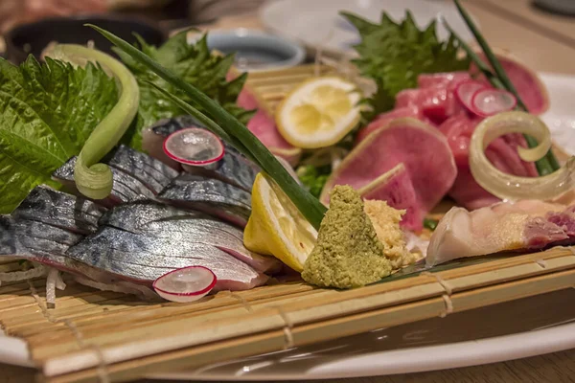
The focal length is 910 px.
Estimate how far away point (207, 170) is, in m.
0.378
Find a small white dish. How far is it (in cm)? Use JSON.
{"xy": [255, 49], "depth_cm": 61.9}
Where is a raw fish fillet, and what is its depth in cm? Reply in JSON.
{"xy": [160, 259], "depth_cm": 35.0}
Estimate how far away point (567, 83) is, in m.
0.544
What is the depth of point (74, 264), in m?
0.349
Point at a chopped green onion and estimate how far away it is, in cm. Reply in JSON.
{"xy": [231, 131], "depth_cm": 35.4}
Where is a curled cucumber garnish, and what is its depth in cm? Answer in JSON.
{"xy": [106, 126], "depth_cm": 37.0}
